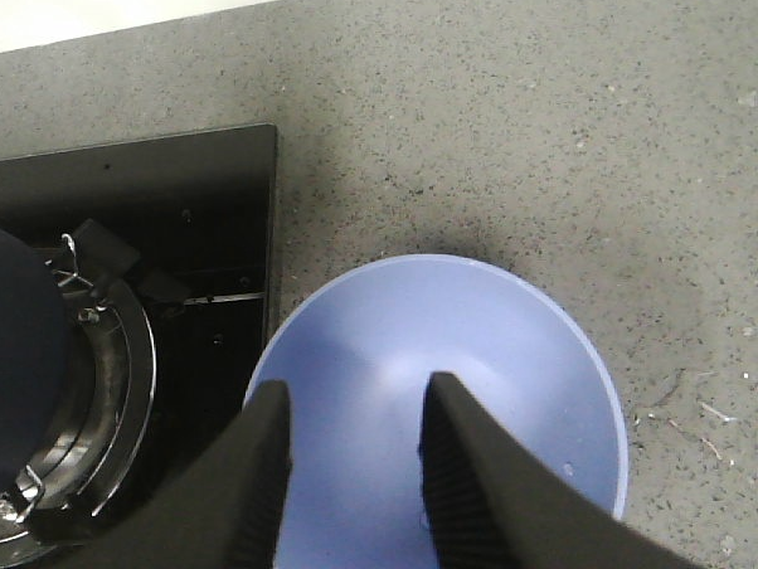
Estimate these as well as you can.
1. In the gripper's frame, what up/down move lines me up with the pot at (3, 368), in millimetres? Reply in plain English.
In the tool frame, the vertical correction needed to align with the pot at (3, 368) is 62 mm down.
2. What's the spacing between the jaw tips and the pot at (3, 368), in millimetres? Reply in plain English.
The gap from the gripper tips to the pot at (3, 368) is around 201 mm.
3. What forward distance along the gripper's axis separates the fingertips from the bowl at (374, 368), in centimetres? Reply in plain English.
In the gripper's forward direction, the gap from the tips to the bowl at (374, 368) measures 17.2 cm.
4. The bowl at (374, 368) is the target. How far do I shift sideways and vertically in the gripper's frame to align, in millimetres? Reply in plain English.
The sideways and vertical offset from the gripper's axis to the bowl at (374, 368) is 9 mm to the right and 92 mm down.
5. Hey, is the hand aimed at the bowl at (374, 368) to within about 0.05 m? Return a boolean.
False
